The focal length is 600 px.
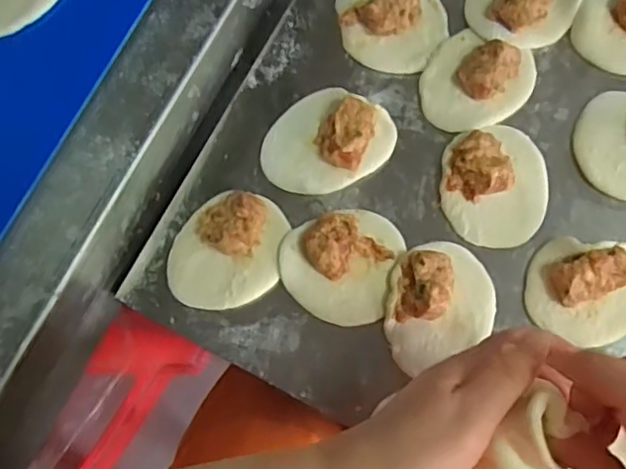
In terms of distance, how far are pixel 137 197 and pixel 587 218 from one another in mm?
346

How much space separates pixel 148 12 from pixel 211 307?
23.1 cm

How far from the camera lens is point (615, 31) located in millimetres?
474

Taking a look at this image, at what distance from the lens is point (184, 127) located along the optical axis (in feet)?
1.571

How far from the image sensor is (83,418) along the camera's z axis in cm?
91.2

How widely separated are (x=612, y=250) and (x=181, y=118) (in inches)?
13.25

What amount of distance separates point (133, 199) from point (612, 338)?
37.0cm

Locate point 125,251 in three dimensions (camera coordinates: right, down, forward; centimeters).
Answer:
(-14.7, 1.4, 47.8)

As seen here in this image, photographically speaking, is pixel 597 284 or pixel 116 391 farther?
pixel 116 391

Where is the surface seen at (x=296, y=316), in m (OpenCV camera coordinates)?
(-0.012, 0.061, 0.448)

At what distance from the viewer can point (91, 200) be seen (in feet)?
1.428

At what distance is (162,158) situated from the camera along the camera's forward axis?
46.9 cm

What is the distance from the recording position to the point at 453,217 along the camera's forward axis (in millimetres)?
455

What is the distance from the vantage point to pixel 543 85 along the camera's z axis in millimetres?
480

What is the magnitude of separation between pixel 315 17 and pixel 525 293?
0.934 feet

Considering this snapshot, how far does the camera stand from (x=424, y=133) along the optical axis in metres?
0.478

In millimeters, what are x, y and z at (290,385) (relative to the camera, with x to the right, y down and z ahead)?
(-16, 111, 441)

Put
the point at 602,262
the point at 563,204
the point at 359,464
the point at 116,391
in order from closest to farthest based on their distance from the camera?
the point at 359,464 → the point at 602,262 → the point at 563,204 → the point at 116,391

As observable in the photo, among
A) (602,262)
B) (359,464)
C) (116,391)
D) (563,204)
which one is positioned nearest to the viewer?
(359,464)

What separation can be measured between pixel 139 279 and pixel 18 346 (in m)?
0.095

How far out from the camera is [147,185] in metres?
0.465

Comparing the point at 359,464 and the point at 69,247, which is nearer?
the point at 359,464

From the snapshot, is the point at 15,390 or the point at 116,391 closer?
the point at 15,390
